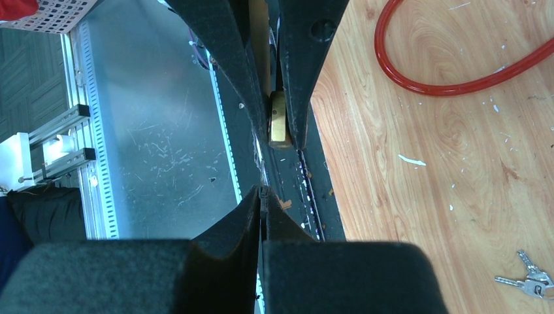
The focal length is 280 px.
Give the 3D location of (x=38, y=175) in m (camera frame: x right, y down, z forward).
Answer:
(-0.641, 0.055, 0.756)

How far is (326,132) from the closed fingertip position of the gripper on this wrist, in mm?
281

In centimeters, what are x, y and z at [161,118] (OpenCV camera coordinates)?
(-23.0, -7.4, 56.9)

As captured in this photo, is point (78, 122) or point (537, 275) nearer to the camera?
point (537, 275)

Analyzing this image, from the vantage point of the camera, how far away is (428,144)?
1.153ft

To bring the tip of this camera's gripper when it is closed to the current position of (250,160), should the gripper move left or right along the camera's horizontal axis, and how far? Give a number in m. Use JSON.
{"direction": "left", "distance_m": 0.034}

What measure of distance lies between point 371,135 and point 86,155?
2.101 feet

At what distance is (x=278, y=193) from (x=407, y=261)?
1.363 feet

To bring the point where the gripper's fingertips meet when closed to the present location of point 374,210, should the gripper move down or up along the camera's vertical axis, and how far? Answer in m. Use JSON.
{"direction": "down", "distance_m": 0.055}

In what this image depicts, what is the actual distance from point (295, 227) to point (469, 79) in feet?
1.155

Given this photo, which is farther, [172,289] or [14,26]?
[14,26]

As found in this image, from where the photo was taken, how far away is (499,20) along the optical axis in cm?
32.1

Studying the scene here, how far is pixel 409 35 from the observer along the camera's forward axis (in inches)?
14.32

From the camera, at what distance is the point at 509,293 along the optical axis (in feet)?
1.021

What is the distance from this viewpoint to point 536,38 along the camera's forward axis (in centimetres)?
30.6

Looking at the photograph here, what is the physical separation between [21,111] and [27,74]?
35.2 centimetres

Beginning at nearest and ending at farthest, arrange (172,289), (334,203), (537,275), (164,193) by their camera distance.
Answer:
(172,289), (537,275), (334,203), (164,193)

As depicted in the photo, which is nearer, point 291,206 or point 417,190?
point 417,190

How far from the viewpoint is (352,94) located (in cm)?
39.6

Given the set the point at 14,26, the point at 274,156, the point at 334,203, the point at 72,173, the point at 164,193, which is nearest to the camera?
the point at 334,203

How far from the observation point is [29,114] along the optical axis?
2.558 meters

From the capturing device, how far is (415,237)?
356 mm

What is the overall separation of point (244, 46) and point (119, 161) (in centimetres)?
63.3

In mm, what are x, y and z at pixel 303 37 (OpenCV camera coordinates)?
(9, -37, 89)

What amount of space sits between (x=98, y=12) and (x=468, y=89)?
0.792m

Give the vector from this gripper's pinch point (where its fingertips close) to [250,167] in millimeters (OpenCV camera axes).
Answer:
(-34, 1, 318)

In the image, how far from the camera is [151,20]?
1.938ft
